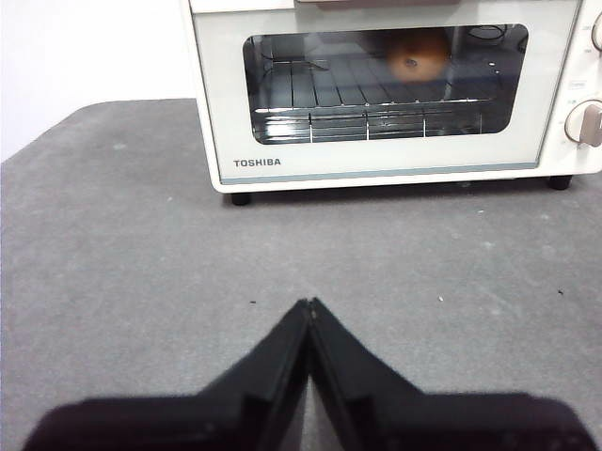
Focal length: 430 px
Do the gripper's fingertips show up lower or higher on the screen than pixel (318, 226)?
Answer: The gripper's fingertips are lower in the 2D image.
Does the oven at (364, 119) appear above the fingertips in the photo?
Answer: Yes.
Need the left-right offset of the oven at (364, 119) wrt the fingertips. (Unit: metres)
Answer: It's 0.047 m to the right.
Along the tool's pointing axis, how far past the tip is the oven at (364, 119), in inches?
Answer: Around 10.6 in to go.
